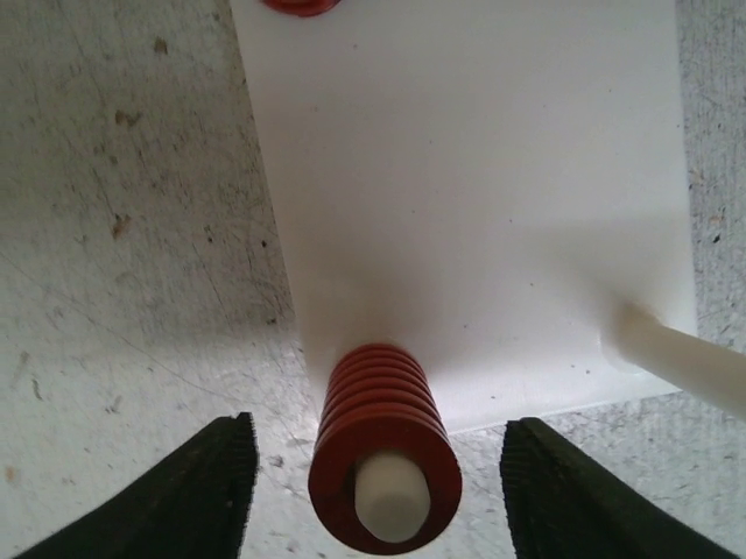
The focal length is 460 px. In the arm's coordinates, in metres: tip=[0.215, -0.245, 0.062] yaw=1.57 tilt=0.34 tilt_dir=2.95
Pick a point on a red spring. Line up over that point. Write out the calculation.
Red spring: at (382, 454)
Where the gripper would land: (383, 444)
Gap right in the picture ≈ -0.001 m
Gap up in the picture ≈ 0.003 m
Picture right, in the arm's axes = (cos(yaw), sin(yaw)) = (cos(1.57), sin(1.57)) = (0.001, 1.000)
Picture up, in the arm's axes = (-sin(yaw), cos(yaw)) = (-1.000, 0.001)
Move = gap right · picture right + gap up · picture up = -0.001 · (0.001, 1.000) + 0.003 · (-1.000, 0.001) = (-0.003, -0.001) m
Target = tip + move = (0.215, -0.245) + (-0.003, -0.001) = (0.212, -0.246) m
Length of the move = √((-0.003)² + (-0.001)²) = 0.003 m
Lined up to begin with (within 0.02 m)? 0.003 < 0.02, so yes
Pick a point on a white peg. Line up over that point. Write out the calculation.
White peg: at (391, 510)
Where the gripper would land: (383, 444)
Gap right in the picture ≈ 0.000 m
Gap up in the picture ≈ -0.004 m
Picture right, in the arm's axes = (cos(yaw), sin(yaw)) = (cos(1.57), sin(1.57)) = (0.001, 1.000)
Picture up, in the arm's axes = (-sin(yaw), cos(yaw)) = (-1.000, 0.001)
Move = gap right · picture right + gap up · picture up = 0.000 · (0.001, 1.000) + (-0.004) · (-1.000, 0.001) = (0.004, 0.000) m
Target = tip + move = (0.215, -0.245) + (0.004, 0.000) = (0.219, -0.245) m
Length of the move = √(0.004² + 0.000²) = 0.004 m
Lined up to begin with (within 0.02 m)? 0.004 < 0.02, so yes
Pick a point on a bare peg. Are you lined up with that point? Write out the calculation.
Bare peg: at (688, 363)
Where the gripper would land: (383, 444)
Gap right in the picture ≈ 0.071 m
Gap up in the picture ≈ 0.013 m
Picture right, in the arm's axes = (cos(yaw), sin(yaw)) = (cos(1.57), sin(1.57)) = (0.001, 1.000)
Picture up, in the arm's axes = (-sin(yaw), cos(yaw)) = (-1.000, 0.001)
Move = gap right · picture right + gap up · picture up = 0.071 · (0.001, 1.000) + 0.013 · (-1.000, 0.001) = (-0.013, 0.071) m
Target = tip + move = (0.215, -0.245) + (-0.013, 0.071) = (0.202, -0.174) m
Length of the move = √((-0.013)² + 0.071²) = 0.072 m
Lined up (within 0.02 m)? 0.072 ≥ 0.02, so no
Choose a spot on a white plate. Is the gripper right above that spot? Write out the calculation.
White plate: at (466, 210)
Where the gripper would land: (383, 444)
Gap right in the picture ≈ 0.027 m
Gap up in the picture ≈ 0.050 m
Picture right, in the arm's axes = (cos(yaw), sin(yaw)) = (cos(1.57), sin(1.57)) = (0.001, 1.000)
Picture up, in the arm's axes = (-sin(yaw), cos(yaw)) = (-1.000, 0.001)
Move = gap right · picture right + gap up · picture up = 0.027 · (0.001, 1.000) + 0.050 · (-1.000, 0.001) = (-0.050, 0.027) m
Target = tip + move = (0.215, -0.245) + (-0.050, 0.027) = (0.165, -0.218) m
Length of the move = √((-0.050)² + 0.027²) = 0.057 m
Lined up (within 0.02 m)? 0.057 ≥ 0.02, so no
